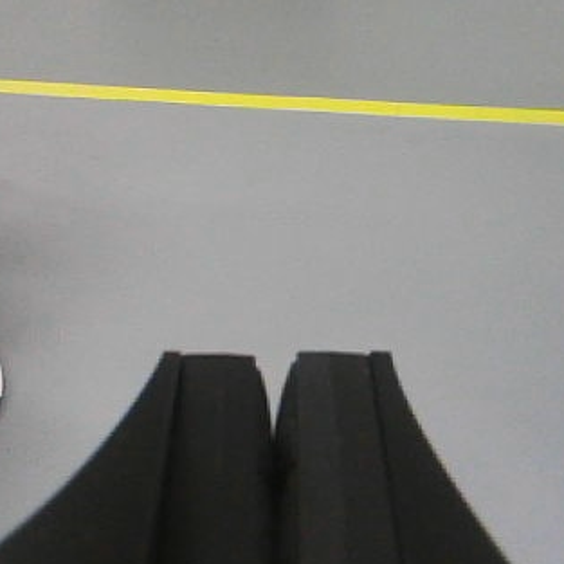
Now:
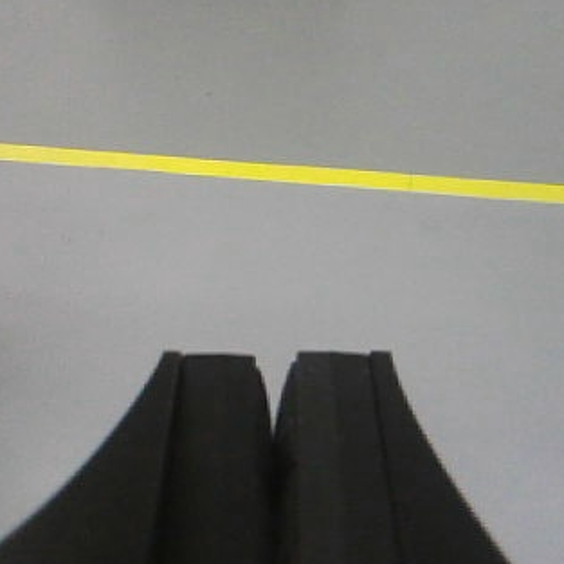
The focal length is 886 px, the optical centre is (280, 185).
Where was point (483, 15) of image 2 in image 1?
out of view
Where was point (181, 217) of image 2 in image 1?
[195, 137]
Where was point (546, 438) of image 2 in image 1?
[515, 298]
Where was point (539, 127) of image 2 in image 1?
[514, 61]
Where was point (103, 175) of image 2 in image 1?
[124, 105]
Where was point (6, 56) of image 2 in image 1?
[29, 10]
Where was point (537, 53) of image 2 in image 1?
[514, 1]
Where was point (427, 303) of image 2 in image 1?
[414, 200]
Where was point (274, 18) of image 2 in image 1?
out of view
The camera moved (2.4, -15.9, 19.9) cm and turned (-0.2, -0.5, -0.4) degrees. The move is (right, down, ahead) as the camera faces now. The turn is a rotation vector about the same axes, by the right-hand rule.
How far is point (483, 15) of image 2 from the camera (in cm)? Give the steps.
Match in image 1: out of view, so can't triangulate
Depth by eye ≈ 214.9 cm
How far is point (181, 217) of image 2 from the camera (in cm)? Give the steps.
Match in image 1: (195, 137)
Lens distortion: small
Corrected for the turn = (195, 137) rotated by (0.2, 0.5, 0.4) degrees = (203, 133)
Shift in y = 133 - 217 = -84 px
Pixels from centre = 133 - 185 = -52 px
Depth = (focal length × move down - pixels from centre × move ahead) / shift = (886 × (-15.9) - (-52) × 19.9) / (-84) = (-14087.4 - (-1034.8)) / (-84) = -13052.6 / (-84) = 155.4 cm
